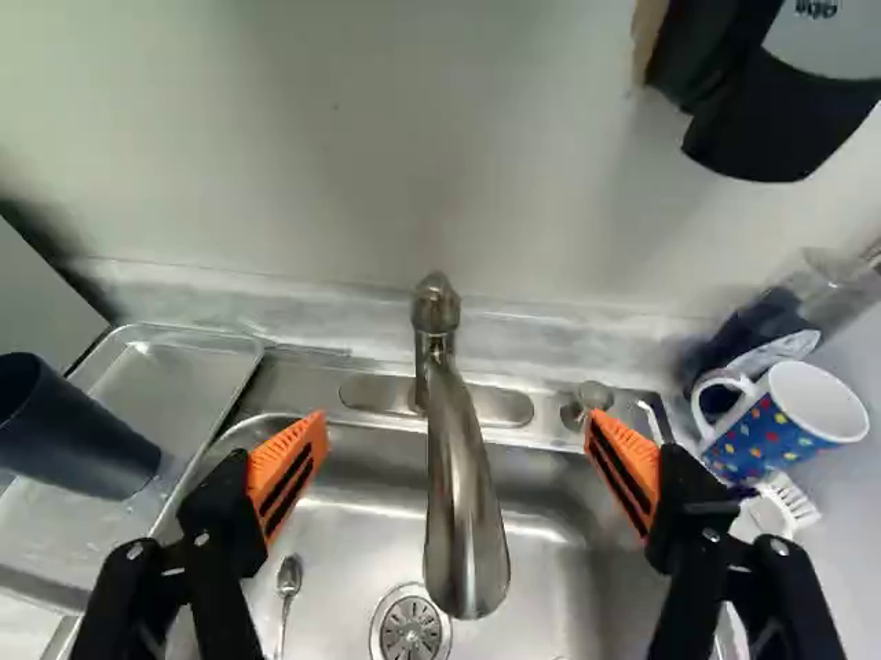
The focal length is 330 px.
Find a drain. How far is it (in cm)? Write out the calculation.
Pixel: (412, 627)
Opposite edges: (372, 620), (449, 620)
Size in pixels = 449 - 372 = 77 px
Physical size ≈ 11.0 cm
Depth = focal length * physical size / size in pixels = 330 * 11.0 / 77 = 47.1 cm
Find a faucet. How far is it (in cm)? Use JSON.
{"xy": [465, 510], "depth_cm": 18.0}
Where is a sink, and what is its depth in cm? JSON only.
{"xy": [537, 481], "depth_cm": 48.1}
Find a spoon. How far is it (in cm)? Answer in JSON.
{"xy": [289, 579], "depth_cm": 47.5}
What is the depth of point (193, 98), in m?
0.292
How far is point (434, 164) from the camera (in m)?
0.317
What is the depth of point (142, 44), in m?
0.262
